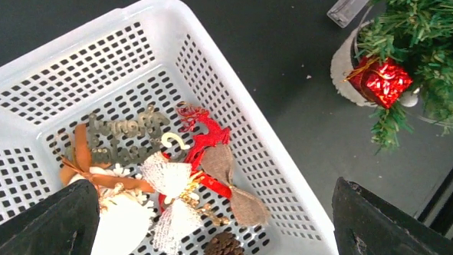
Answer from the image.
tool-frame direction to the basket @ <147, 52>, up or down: down
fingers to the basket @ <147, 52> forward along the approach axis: 0.283m
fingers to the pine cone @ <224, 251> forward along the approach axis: 0.151m
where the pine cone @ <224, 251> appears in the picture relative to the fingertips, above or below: below
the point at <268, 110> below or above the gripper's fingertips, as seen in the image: above
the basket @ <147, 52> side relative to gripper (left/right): left
